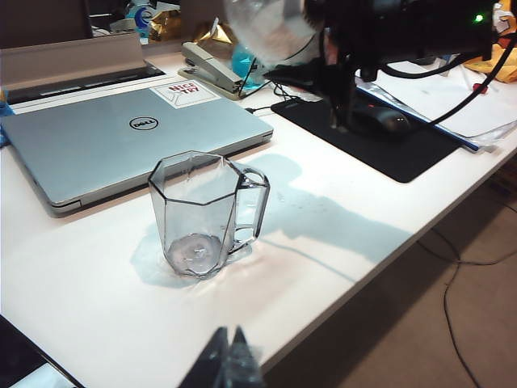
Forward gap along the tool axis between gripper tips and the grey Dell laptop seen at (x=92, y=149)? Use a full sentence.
Along the gripper's pointing direction, the grey Dell laptop seen at (x=92, y=149) lies ahead of the fingertips by 37.4 cm.
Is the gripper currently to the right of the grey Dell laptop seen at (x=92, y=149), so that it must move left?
Yes.
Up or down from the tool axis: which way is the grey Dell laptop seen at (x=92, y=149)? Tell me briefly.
Shift down.
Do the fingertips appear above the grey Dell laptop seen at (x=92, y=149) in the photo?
No.
